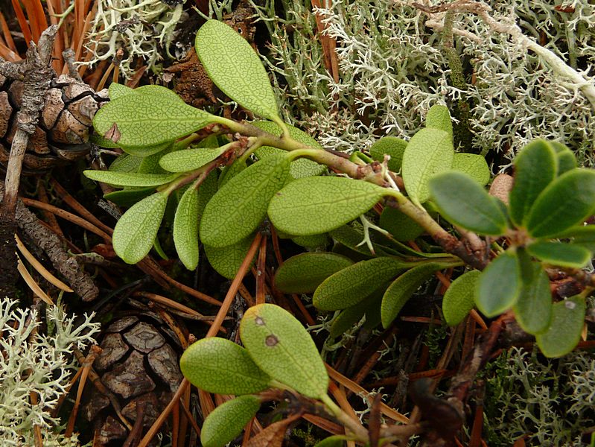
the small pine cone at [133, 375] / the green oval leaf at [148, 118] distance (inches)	2.1
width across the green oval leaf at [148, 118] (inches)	0.4
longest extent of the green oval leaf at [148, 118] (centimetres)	2.2
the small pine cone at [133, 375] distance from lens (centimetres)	16.9
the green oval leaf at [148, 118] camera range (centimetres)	15.0
